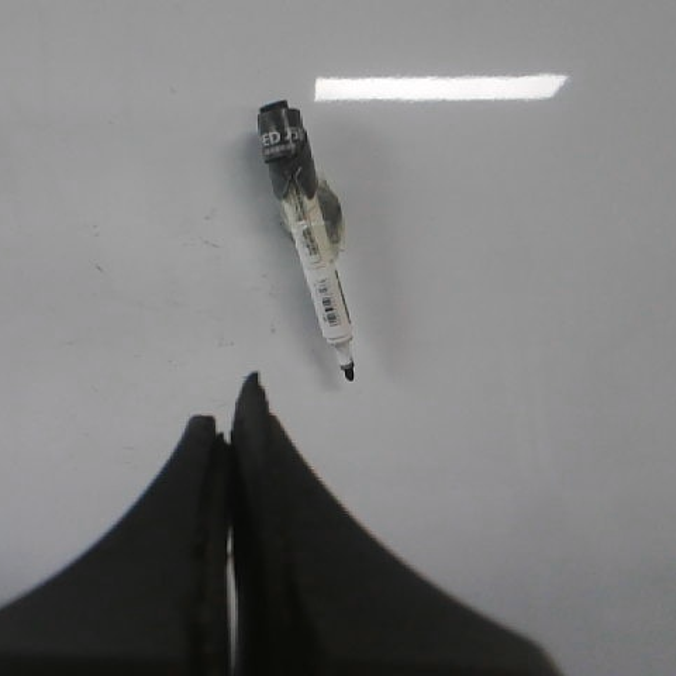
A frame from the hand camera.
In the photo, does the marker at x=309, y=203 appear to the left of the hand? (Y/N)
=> N.
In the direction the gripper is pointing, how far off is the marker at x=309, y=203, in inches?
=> 8.0 inches.
